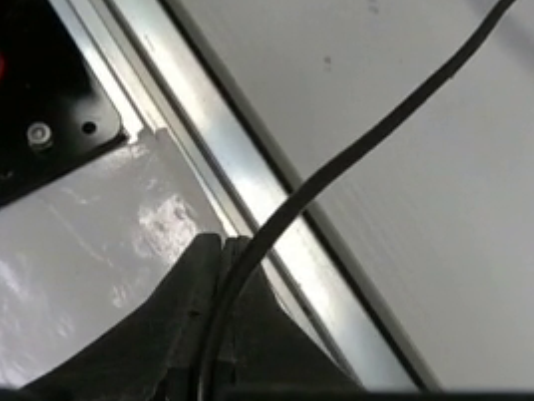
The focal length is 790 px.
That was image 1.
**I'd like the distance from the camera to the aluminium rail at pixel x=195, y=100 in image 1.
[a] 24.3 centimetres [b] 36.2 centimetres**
[b] 36.2 centimetres

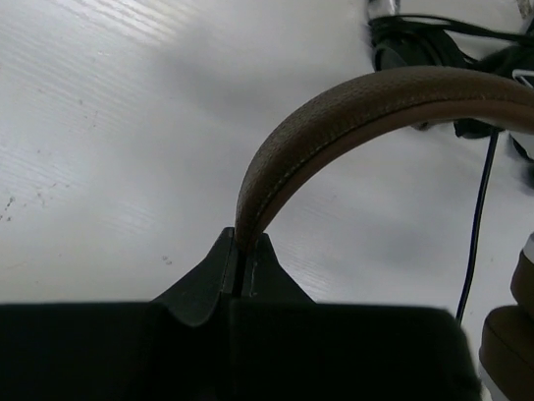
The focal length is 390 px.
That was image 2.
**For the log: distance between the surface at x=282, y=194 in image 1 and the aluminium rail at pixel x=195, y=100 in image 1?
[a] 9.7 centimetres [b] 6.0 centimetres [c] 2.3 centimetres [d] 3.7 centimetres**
[b] 6.0 centimetres

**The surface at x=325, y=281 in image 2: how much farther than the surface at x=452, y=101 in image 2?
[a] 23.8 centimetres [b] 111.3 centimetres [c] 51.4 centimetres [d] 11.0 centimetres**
[a] 23.8 centimetres

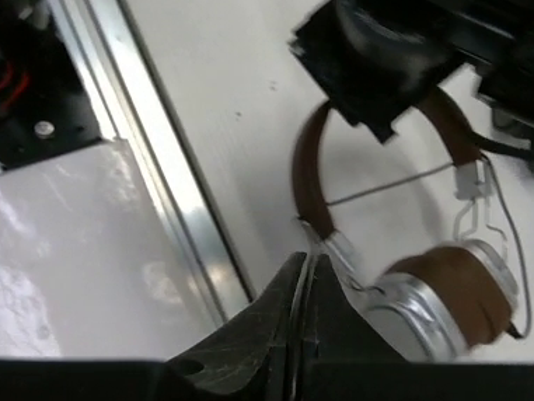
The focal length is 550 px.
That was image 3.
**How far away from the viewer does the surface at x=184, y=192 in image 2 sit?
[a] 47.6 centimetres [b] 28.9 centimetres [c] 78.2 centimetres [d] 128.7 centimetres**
[b] 28.9 centimetres

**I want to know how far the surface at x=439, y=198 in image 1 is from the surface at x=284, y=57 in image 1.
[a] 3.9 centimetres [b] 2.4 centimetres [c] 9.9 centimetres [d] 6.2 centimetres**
[c] 9.9 centimetres

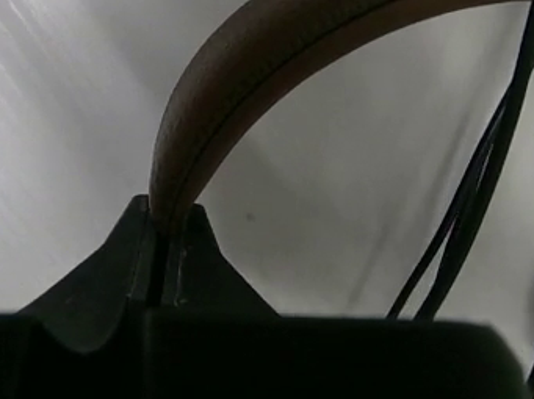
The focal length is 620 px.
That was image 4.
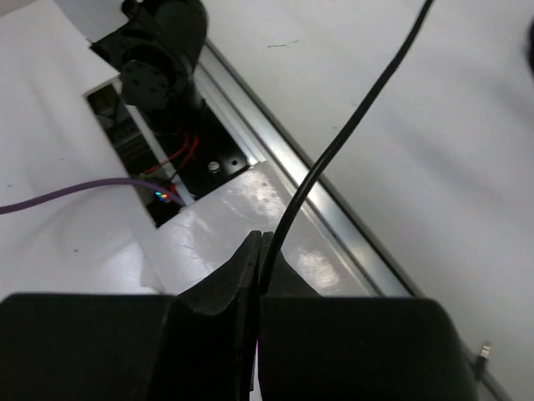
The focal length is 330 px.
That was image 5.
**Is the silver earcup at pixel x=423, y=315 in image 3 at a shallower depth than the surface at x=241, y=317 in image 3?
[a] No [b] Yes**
[a] No

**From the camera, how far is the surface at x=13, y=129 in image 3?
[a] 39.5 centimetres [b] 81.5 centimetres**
[a] 39.5 centimetres

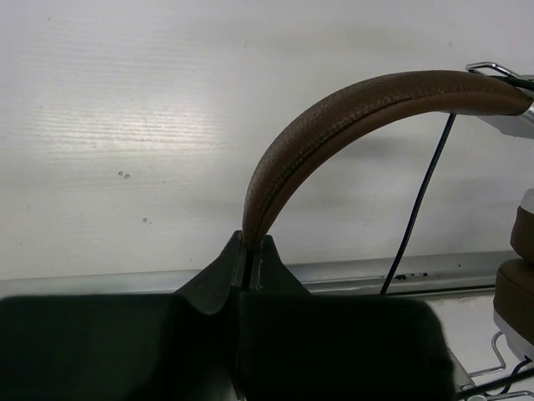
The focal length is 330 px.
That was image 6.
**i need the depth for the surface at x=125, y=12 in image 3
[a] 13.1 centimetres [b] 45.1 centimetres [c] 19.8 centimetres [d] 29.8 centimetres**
[b] 45.1 centimetres

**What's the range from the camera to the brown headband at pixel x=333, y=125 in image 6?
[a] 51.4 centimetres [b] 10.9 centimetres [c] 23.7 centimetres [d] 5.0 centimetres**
[b] 10.9 centimetres

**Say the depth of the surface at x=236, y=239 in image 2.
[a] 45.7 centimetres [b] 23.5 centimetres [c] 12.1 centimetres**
[c] 12.1 centimetres

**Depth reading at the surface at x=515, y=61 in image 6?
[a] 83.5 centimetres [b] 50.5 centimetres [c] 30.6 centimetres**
[c] 30.6 centimetres

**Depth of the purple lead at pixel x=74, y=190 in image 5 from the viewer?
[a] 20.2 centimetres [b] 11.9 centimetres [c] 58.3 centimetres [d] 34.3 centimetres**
[d] 34.3 centimetres

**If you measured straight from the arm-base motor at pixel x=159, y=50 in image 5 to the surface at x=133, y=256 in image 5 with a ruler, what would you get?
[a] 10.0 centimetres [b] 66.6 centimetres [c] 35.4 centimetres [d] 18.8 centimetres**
[d] 18.8 centimetres

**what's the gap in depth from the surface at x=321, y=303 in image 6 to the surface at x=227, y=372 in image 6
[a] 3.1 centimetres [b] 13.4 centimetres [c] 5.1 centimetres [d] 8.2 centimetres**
[a] 3.1 centimetres

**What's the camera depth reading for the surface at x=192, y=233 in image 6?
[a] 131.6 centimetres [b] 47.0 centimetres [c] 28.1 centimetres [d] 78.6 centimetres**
[c] 28.1 centimetres

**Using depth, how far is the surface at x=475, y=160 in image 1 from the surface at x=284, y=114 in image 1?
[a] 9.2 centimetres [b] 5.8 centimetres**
[a] 9.2 centimetres

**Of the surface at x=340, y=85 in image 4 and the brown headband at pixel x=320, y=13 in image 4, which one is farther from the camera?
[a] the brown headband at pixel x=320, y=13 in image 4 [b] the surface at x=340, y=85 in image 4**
[b] the surface at x=340, y=85 in image 4

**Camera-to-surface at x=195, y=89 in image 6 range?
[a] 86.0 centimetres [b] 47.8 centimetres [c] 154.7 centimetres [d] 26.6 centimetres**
[d] 26.6 centimetres

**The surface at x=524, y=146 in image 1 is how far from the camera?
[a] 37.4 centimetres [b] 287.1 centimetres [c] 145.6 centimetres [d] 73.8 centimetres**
[a] 37.4 centimetres

